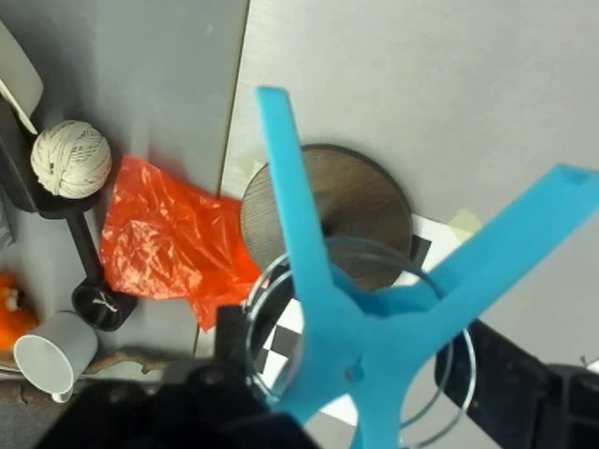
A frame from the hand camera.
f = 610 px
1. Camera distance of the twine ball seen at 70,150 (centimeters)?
61.8 cm
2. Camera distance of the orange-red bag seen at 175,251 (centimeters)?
67.0 cm
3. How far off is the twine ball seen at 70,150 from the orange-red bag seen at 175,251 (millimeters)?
151 mm
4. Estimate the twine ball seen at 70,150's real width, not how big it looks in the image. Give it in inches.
3.2 in
